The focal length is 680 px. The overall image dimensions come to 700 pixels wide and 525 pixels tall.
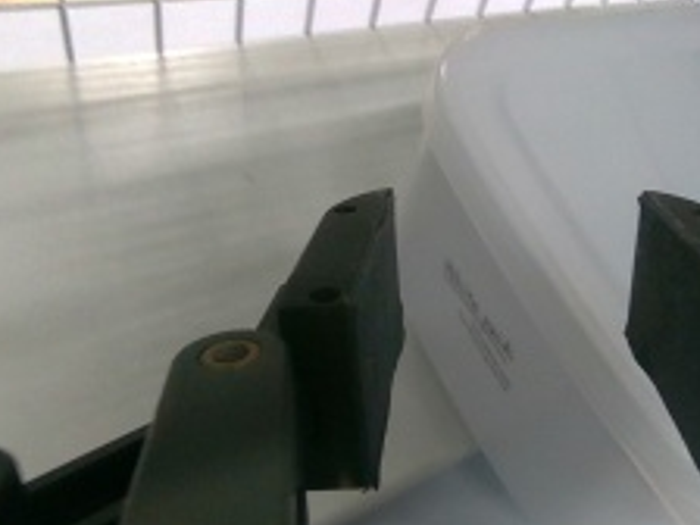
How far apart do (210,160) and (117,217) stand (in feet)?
0.108

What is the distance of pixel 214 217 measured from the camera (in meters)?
0.198

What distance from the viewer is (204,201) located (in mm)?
202

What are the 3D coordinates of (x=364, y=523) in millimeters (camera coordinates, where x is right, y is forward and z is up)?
(4, 161, -61)

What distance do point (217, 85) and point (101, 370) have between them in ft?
0.355

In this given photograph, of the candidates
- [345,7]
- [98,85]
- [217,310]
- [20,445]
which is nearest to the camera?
[20,445]

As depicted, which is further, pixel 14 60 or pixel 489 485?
pixel 14 60

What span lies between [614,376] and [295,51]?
7.21 inches

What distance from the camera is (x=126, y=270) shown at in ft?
0.601

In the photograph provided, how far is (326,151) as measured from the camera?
224mm

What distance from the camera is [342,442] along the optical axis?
0.080 m

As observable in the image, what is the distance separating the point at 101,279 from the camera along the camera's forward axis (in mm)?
181

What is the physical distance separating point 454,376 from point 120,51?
15.4 centimetres

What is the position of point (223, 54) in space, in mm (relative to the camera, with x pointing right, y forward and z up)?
(-42, 246, 72)

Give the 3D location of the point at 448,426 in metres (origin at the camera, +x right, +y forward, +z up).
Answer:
(0.025, 0.167, -0.041)

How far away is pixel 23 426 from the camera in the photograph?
0.512ft

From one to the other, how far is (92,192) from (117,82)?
47mm

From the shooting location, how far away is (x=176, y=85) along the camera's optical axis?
23.1 cm

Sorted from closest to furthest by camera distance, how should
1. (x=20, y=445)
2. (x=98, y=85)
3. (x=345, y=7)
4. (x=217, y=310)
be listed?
(x=20, y=445) → (x=217, y=310) → (x=98, y=85) → (x=345, y=7)

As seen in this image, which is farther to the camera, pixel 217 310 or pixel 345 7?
pixel 345 7

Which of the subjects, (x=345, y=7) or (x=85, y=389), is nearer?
(x=85, y=389)

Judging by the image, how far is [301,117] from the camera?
23.1 cm
